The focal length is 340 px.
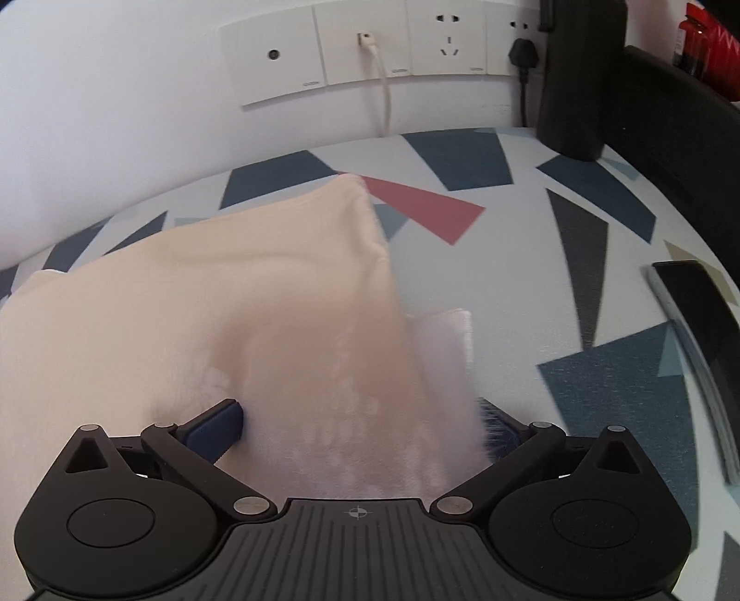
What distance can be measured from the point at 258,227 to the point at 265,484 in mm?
150

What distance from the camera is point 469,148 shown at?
29.9cm

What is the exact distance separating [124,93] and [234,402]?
0.34 m

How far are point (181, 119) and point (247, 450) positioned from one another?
0.33 meters

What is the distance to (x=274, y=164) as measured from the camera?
0.32 meters

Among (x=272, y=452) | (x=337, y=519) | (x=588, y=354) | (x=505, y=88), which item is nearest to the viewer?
(x=337, y=519)

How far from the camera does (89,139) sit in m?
0.26

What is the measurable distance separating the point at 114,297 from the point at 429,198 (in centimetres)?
23.7

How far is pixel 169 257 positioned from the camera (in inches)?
7.72

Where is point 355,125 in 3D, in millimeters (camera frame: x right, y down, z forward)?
(3, -204, 324)

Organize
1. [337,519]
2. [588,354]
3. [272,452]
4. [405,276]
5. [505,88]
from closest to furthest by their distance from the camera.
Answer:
[337,519] < [272,452] < [588,354] < [405,276] < [505,88]

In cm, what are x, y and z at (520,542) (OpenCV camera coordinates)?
(2.7, 3.7, 4.3)

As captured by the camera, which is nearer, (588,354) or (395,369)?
(395,369)

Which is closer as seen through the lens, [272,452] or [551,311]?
[272,452]

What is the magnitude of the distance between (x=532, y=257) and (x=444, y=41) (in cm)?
24.5

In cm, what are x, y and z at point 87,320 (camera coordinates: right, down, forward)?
(-17.4, 0.1, 17.7)

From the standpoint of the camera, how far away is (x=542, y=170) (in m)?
0.27

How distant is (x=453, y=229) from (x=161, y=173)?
0.32m

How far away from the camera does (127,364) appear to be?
0.513 ft

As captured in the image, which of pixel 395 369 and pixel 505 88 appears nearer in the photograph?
pixel 395 369

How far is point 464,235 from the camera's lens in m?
0.23

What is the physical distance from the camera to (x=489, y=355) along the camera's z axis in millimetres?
170

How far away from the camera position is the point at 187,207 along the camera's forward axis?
29.6 centimetres
